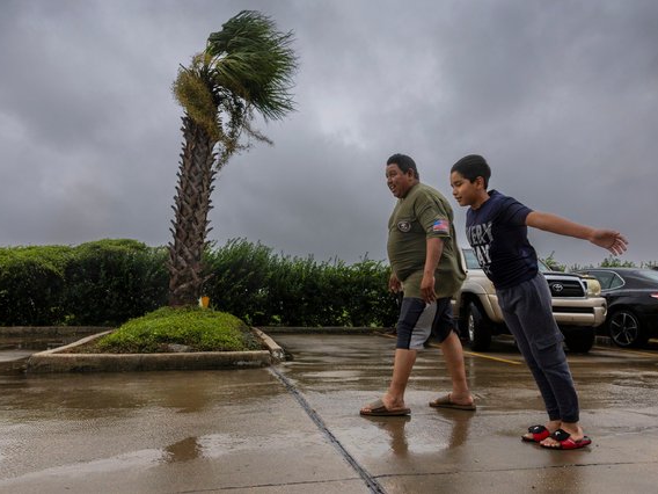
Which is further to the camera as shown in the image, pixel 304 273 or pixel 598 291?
pixel 304 273

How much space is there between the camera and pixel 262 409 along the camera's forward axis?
15.0 feet

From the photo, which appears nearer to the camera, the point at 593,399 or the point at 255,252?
the point at 593,399

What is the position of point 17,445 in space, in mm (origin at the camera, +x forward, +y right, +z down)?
(3582, -1849, 1181)

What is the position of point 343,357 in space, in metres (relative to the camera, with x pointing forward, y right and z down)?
(8.45, 0.20, 1.54)

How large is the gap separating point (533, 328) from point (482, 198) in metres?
0.85

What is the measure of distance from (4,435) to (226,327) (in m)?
4.81

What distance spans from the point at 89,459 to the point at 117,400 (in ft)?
5.84

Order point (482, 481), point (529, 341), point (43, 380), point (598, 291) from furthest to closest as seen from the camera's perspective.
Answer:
point (598, 291), point (43, 380), point (529, 341), point (482, 481)

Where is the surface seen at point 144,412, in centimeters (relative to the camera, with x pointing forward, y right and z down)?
(451, -138, 123)

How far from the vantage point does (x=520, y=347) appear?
381 cm

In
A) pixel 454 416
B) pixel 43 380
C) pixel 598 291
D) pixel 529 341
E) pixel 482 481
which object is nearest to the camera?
pixel 482 481

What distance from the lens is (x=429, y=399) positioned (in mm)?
5048

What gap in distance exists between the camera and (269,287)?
14.9m

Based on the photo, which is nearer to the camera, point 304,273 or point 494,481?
point 494,481

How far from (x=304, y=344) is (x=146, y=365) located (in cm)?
415

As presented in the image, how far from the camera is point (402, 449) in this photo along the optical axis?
347 centimetres

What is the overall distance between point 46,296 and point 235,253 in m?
4.49

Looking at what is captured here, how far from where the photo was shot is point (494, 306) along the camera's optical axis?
30.9 feet

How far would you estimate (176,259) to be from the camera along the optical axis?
10.8 m

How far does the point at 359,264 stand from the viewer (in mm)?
15525

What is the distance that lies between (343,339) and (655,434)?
28.9 ft

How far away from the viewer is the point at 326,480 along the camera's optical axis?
9.57ft
